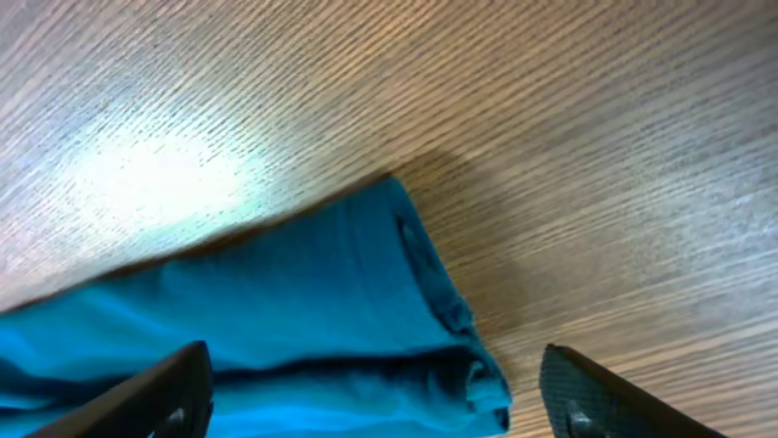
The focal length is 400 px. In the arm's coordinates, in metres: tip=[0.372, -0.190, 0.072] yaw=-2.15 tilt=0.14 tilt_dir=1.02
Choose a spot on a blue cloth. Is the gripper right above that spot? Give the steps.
Blue cloth: pixel (325, 309)
Going straight down, the gripper lands at: (411, 223)
Gap right in the picture ≈ -0.040 m
Gap up in the picture ≈ -0.047 m
Picture right, in the arm's axes = (cos(yaw), sin(yaw)) = (cos(-2.15), sin(-2.15)) = (-0.547, -0.837)
Picture up, in the arm's axes = (-sin(yaw), cos(yaw)) = (0.837, -0.547)
Move = gap right × picture right + gap up × picture up = -0.040 × (-0.547, -0.837) + (-0.047) × (0.837, -0.547) = (-0.017, 0.059) m
Goal = tip + move = (0.372, -0.190) + (-0.017, 0.059) = (0.355, -0.131) m
Distance to move = √((-0.017)² + 0.059²) = 0.061 m
Lined up (within 0.02 m)? 0.061 ≥ 0.02, so no
